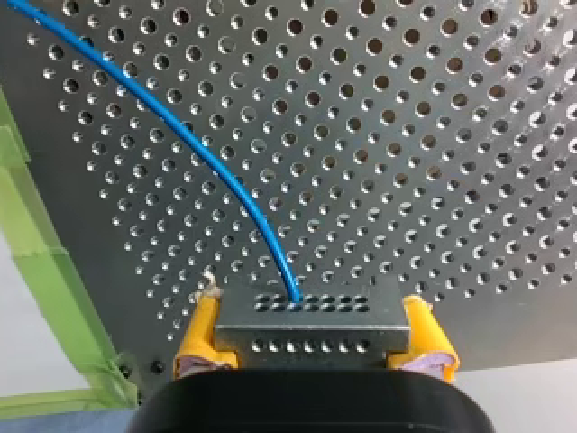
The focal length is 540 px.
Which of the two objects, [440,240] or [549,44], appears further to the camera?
[440,240]

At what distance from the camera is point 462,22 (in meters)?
0.288

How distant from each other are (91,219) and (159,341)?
109 millimetres

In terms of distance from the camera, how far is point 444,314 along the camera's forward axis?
1.218ft

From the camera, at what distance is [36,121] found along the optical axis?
1.142 feet

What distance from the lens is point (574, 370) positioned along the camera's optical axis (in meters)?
0.379

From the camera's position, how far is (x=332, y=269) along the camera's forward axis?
36.7cm

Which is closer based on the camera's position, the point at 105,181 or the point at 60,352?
the point at 105,181

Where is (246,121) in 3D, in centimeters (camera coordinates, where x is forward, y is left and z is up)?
(32.8, 2.5, 5.7)

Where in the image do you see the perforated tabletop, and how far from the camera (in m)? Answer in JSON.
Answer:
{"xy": [482, 136], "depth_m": 0.313}

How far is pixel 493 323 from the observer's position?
0.369 m

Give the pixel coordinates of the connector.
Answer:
(312, 316)

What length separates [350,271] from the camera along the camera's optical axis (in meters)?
0.367

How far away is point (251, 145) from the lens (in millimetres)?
334

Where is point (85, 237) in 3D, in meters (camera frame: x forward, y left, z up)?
(0.383, 0.141, -0.015)

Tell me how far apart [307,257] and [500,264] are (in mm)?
126

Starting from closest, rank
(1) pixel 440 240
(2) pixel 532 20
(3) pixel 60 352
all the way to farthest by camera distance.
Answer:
(2) pixel 532 20, (1) pixel 440 240, (3) pixel 60 352

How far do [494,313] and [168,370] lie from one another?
0.250 m

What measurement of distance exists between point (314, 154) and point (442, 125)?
77mm
